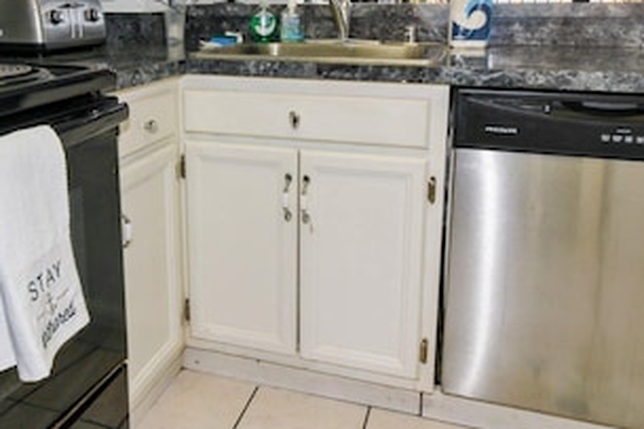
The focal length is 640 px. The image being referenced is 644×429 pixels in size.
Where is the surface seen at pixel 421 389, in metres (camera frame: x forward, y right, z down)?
(1.72, 0.24, 0.43)

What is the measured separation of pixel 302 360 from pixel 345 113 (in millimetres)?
687

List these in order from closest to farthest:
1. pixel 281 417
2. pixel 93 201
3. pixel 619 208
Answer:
pixel 93 201 < pixel 619 208 < pixel 281 417

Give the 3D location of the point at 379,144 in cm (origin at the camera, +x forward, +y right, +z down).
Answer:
(153, 13, -17)

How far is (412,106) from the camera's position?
148 cm

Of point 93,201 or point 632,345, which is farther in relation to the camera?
point 632,345

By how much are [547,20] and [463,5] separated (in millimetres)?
273

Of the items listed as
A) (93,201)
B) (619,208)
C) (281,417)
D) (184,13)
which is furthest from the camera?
(184,13)

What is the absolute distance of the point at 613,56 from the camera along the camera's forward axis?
5.52ft

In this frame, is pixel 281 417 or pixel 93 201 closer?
pixel 93 201

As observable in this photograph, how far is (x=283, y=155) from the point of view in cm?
159

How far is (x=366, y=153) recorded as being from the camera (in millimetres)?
1541

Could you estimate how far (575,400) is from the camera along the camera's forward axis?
164 cm

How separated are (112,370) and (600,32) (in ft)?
5.12

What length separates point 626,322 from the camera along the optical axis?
1.54 m

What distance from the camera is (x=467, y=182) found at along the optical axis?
1.50 meters

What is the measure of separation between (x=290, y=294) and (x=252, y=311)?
0.42ft

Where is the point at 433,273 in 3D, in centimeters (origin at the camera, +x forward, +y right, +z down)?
(160, 26, 13)

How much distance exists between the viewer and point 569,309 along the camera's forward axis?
1.55m

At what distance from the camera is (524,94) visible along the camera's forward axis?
55.8 inches

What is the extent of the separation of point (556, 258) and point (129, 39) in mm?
1359

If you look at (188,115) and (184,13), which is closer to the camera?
(188,115)

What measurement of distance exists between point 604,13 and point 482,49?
37 cm
